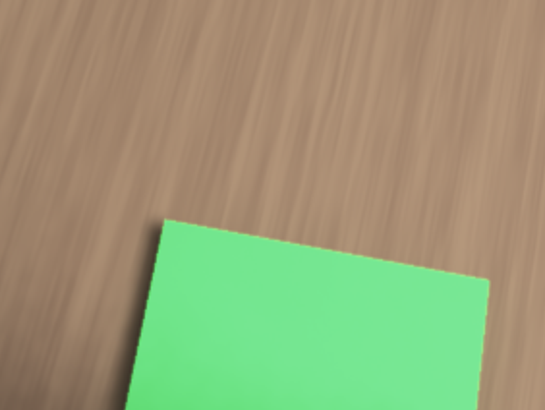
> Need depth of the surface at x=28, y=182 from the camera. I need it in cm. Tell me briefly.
Looks like 17 cm.
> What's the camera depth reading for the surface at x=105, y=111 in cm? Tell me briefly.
Approximately 17 cm.
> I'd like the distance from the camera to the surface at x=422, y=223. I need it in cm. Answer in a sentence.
It's 17 cm away.
